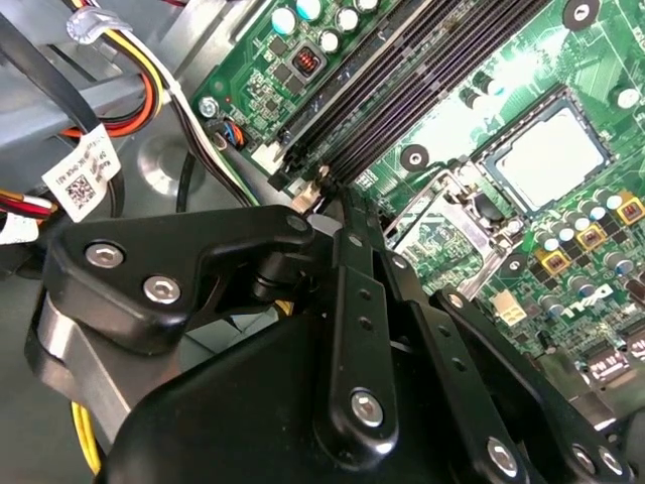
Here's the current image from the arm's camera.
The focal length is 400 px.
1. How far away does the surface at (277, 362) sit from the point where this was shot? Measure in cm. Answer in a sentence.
The photo places the surface at (277, 362) at a depth of 7.3 cm.
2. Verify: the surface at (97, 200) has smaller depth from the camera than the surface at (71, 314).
No
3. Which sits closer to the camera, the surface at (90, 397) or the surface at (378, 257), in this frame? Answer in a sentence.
Comparing the surface at (90, 397) and the surface at (378, 257), the smaller distance from the camera belongs to the surface at (90, 397).
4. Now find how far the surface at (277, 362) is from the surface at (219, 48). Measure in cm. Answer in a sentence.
The direct distance between the surface at (219, 48) and the surface at (277, 362) works out to 12.9 cm.
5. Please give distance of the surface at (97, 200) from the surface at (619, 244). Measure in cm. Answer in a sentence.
Taking depth into account, the surface at (97, 200) and the surface at (619, 244) are 21.5 cm apart.
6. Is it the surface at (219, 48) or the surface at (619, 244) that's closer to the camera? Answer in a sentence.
Looking at the surface at (219, 48) and the surface at (619, 244), the camera sits closer to the surface at (219, 48).
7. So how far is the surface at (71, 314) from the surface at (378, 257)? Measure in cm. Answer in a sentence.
A straight line from the surface at (71, 314) to the surface at (378, 257) would be 8.3 cm long.
